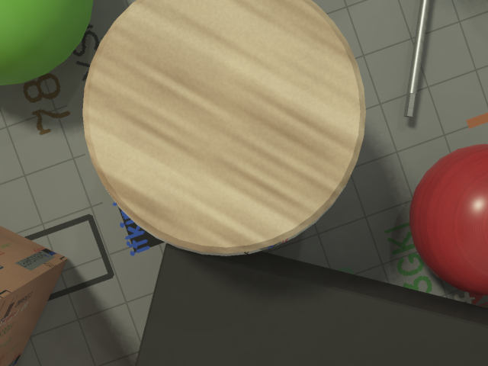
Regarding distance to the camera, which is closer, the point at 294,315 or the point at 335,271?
the point at 294,315

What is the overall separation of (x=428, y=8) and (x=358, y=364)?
0.487ft

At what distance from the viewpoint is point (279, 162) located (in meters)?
0.172

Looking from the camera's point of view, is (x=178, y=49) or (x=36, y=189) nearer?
(x=178, y=49)

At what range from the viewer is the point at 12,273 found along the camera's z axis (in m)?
0.222

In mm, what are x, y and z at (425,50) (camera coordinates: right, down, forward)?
(80, -58, 277)

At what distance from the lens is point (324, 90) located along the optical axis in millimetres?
172

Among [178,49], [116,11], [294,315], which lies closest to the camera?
[178,49]

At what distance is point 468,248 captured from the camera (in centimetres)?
22.9

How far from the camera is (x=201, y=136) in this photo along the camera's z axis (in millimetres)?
172

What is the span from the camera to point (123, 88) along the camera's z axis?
0.560 feet

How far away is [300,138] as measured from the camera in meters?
0.172

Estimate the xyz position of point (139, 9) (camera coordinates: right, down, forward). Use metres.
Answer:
(-0.028, -0.047, 0.170)

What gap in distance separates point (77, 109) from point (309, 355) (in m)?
0.142

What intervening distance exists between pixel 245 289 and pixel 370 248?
0.251 ft

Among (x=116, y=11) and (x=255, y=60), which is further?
(x=116, y=11)

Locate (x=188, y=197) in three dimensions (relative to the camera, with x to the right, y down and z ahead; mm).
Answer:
(-15, 4, 172)

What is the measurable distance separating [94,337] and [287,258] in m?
0.092

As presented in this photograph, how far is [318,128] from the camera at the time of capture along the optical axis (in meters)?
0.172

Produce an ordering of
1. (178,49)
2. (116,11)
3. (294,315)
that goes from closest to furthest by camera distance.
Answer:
1. (178,49)
2. (294,315)
3. (116,11)

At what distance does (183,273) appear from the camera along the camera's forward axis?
22.6 cm

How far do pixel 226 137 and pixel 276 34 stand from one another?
0.102 ft

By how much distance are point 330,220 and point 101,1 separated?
13.8 cm
